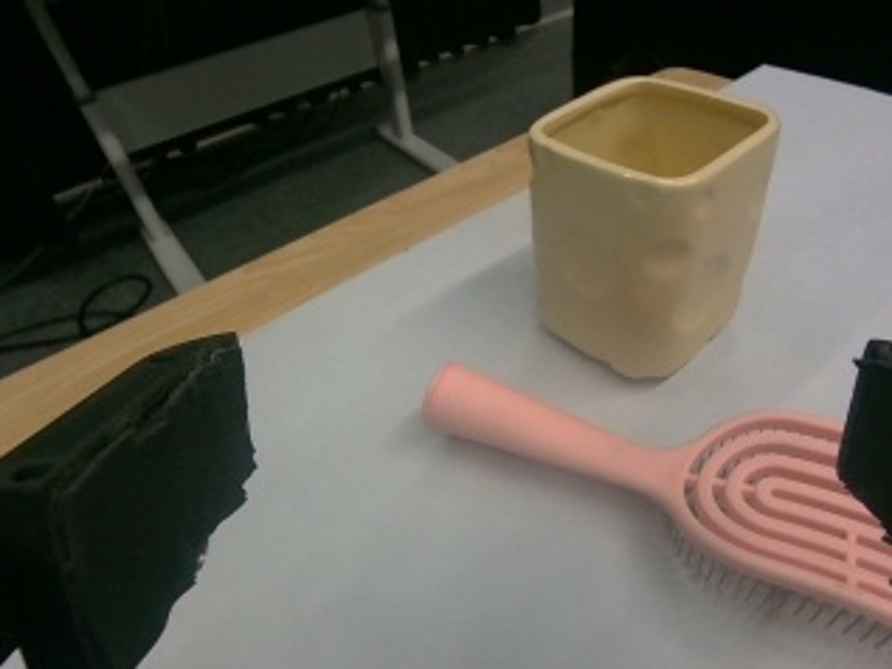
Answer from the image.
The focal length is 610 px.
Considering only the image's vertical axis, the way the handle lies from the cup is down.
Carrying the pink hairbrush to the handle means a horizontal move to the left in the frame.
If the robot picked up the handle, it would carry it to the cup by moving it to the right in the frame.
